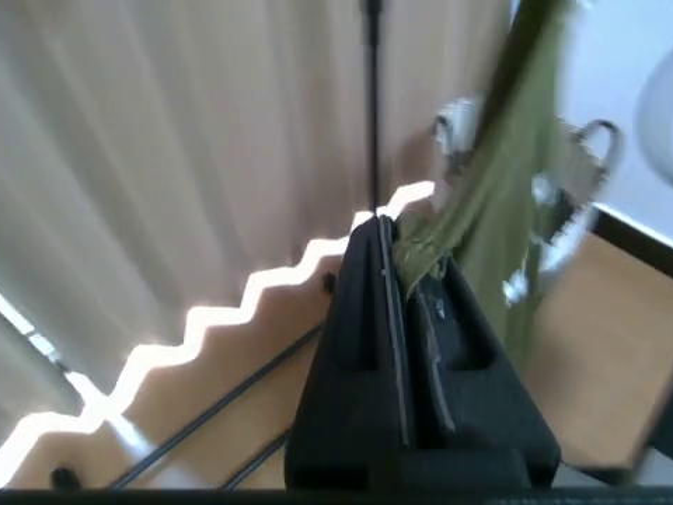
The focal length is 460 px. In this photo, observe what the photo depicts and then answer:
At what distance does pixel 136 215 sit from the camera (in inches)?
34.25

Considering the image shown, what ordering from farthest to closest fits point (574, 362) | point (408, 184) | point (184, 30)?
point (408, 184) > point (574, 362) > point (184, 30)

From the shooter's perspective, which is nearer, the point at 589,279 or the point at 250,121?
the point at 250,121

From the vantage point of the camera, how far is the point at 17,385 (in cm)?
91.3

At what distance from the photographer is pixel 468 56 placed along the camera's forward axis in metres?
1.21

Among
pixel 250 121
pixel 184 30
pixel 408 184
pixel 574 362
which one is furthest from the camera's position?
pixel 408 184

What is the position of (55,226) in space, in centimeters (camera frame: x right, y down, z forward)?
(-47.3, -4.4, 78.9)

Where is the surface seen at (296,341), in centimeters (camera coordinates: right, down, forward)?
(-10.2, 22.5, 116.7)

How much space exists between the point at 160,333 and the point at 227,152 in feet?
1.50

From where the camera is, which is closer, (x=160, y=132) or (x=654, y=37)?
(x=160, y=132)

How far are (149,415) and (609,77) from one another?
1417 millimetres

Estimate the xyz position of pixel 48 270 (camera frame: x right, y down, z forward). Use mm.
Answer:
(-502, 30, 816)

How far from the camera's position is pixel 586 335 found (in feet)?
3.82

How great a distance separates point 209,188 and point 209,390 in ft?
1.57

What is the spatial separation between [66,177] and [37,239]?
119mm

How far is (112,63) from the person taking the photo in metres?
0.70

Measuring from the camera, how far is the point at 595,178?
3.260 ft

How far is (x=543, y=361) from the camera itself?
44.05 inches

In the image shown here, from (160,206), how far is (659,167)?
1229 mm

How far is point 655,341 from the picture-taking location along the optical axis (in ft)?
3.75

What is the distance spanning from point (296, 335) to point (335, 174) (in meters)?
0.42

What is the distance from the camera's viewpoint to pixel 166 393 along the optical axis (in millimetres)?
1079

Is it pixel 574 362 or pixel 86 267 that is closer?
pixel 86 267
